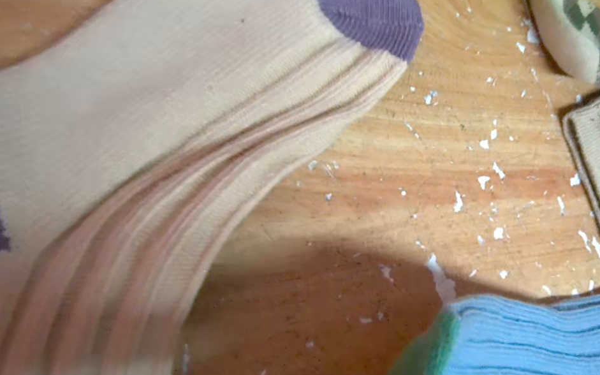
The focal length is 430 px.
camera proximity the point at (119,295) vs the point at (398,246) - The point at (119,295).
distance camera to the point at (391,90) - 17.1 cm.
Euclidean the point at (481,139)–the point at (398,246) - 6.4 cm.
